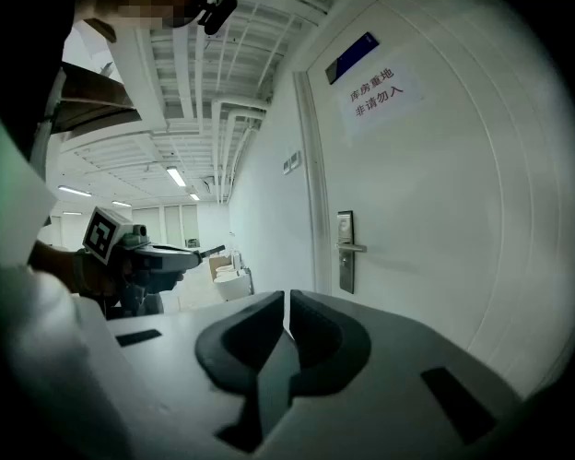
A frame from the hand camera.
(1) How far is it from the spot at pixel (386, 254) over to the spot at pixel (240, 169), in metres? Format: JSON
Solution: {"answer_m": 2.72}
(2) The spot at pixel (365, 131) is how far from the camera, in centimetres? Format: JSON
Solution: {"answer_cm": 38}
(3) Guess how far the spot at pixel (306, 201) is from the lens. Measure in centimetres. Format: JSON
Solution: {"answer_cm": 74}
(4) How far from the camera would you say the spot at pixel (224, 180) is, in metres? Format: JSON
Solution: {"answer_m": 3.13}
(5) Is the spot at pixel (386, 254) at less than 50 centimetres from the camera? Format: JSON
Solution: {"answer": true}
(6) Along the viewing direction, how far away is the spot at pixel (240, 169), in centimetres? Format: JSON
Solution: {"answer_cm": 247}
